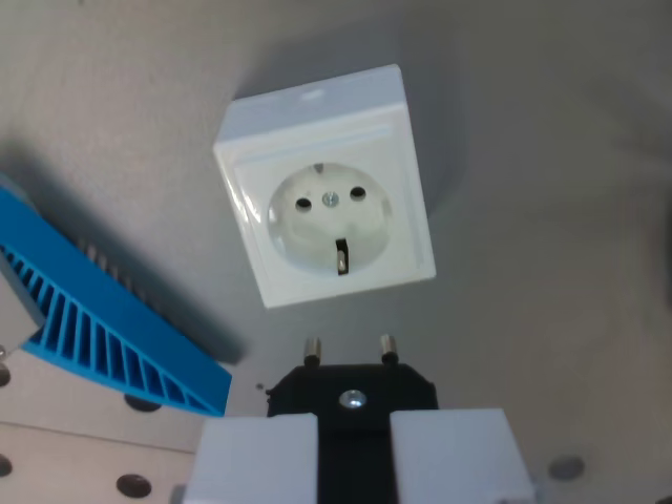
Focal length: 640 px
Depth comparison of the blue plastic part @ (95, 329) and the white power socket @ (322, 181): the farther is the blue plastic part.
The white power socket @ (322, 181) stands 5.2 centimeters high.
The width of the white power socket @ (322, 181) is 5.8 centimeters.
